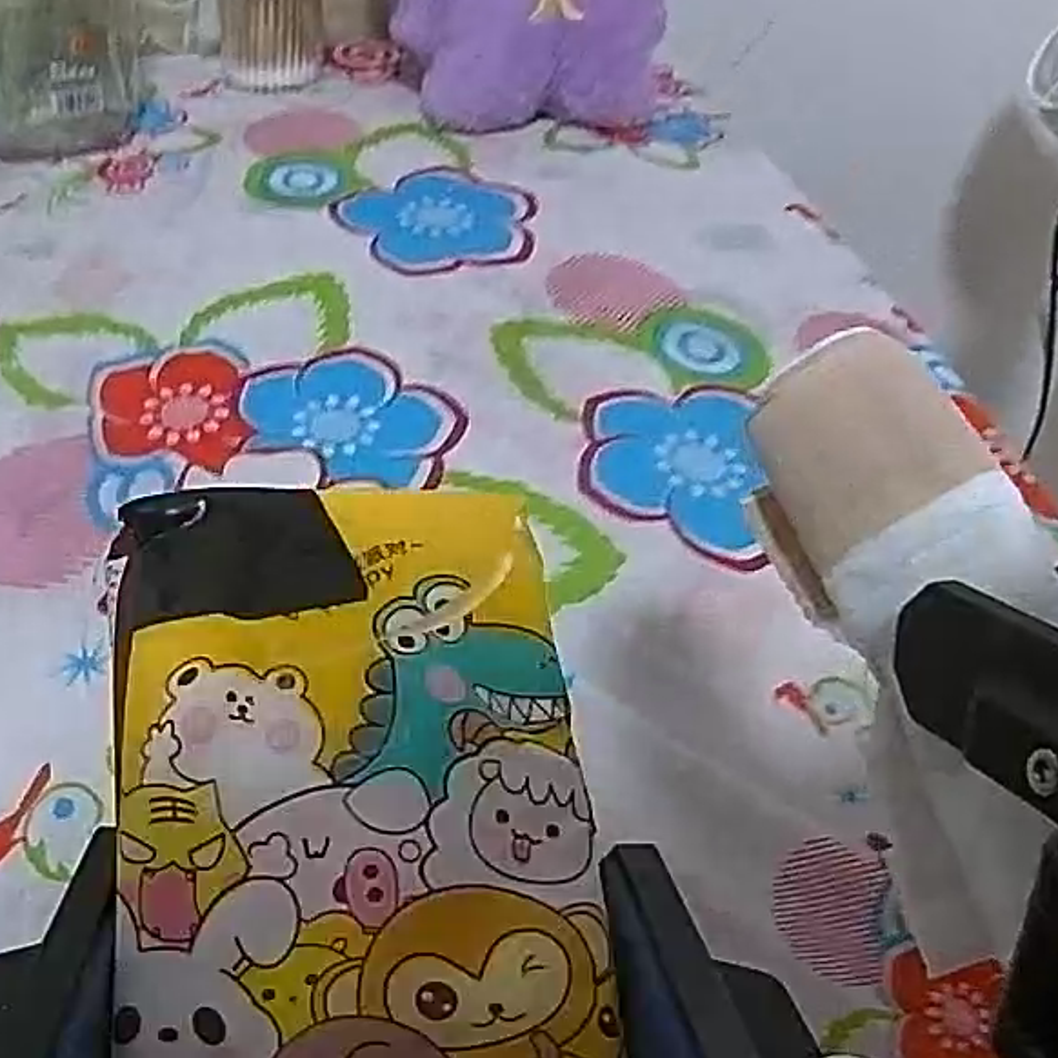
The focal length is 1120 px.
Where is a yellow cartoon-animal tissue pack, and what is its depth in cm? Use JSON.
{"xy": [359, 938], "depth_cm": 10.0}
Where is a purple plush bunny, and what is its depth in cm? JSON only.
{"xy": [531, 2], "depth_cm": 47.6}
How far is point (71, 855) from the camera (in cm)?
24.4
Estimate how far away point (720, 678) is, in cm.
27.9
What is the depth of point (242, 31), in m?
0.534
